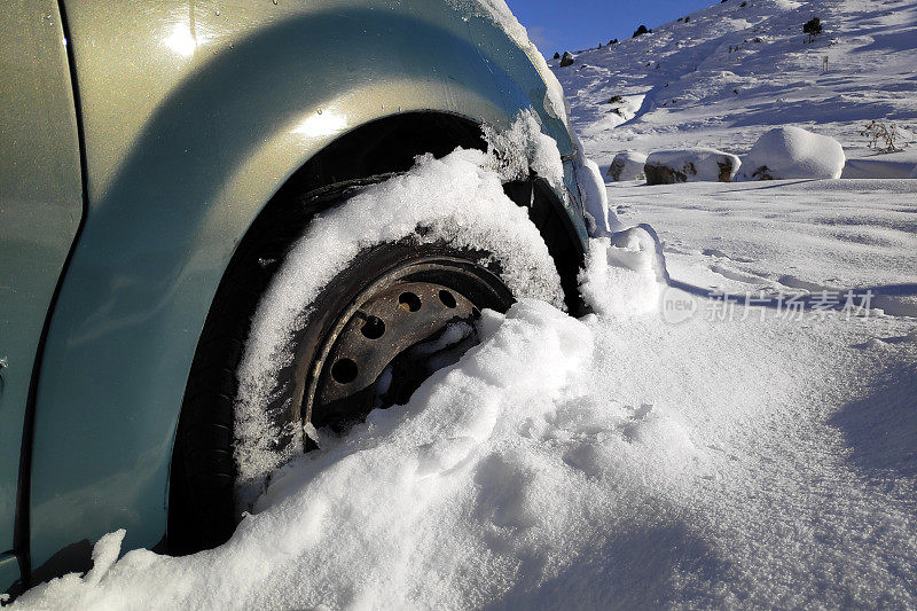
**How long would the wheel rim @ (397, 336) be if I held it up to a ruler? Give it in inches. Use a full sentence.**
A ruler laid along the wheel rim @ (397, 336) would read about 14.2 in.

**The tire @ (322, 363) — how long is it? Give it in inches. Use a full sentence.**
The span of the tire @ (322, 363) along its longest direction is 24.8 in.

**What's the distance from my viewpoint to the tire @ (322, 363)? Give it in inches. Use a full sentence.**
The tire @ (322, 363) has a depth from the camera of 39.9 in.

